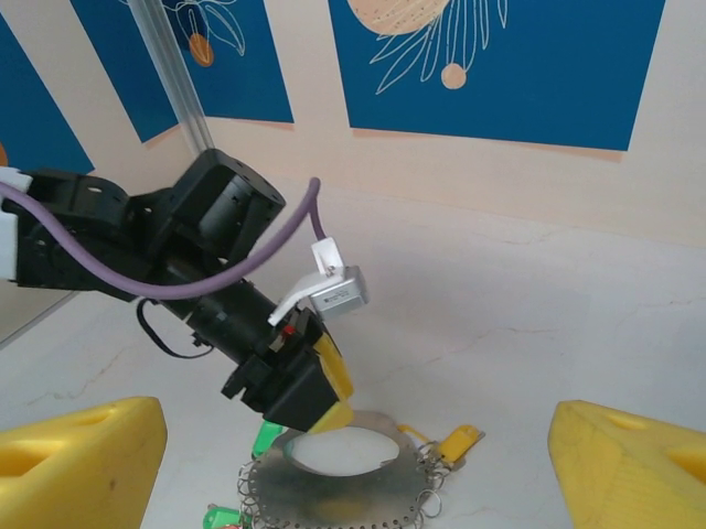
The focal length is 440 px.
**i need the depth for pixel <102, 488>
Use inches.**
2.9 in

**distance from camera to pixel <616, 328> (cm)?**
49.2 cm

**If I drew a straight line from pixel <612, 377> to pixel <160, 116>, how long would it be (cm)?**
90.6 cm

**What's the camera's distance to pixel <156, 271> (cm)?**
30.4 cm

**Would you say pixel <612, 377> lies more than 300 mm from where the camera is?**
Yes

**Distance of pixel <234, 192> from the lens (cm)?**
29.9 cm

